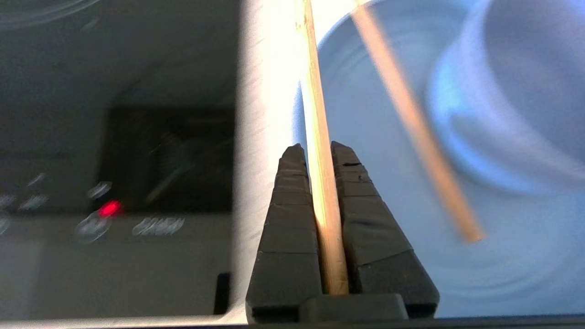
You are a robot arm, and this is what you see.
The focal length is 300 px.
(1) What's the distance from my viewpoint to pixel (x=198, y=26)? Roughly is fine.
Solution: 18 centimetres.
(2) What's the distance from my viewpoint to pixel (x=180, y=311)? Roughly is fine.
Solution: 14 centimetres.
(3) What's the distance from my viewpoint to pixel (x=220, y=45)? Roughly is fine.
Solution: 18 centimetres.
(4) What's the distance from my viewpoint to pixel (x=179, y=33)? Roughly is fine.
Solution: 19 centimetres.
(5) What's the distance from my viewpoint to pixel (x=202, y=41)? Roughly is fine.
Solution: 18 centimetres.
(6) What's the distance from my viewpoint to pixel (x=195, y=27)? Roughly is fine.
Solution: 18 centimetres.
